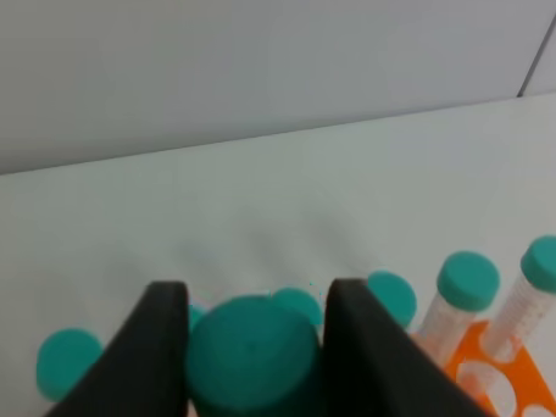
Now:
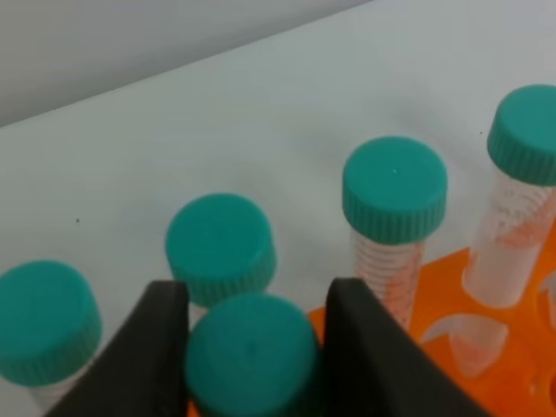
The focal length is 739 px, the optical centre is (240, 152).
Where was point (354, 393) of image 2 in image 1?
on the gripper
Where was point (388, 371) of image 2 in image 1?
on the gripper
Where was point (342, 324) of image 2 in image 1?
on the gripper
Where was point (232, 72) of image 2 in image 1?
[203, 166]
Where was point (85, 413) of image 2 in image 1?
on the gripper
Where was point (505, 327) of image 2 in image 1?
out of view
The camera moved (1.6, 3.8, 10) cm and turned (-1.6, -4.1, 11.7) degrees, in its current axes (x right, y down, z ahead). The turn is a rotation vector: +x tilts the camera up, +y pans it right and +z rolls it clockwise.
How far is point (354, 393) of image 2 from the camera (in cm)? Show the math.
In image 1: it moves with the camera, so can't triangulate
Estimated depth ≈ 10.1 cm
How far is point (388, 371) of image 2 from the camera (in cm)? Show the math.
In image 1: it moves with the camera, so can't triangulate
Estimated depth ≈ 9.2 cm
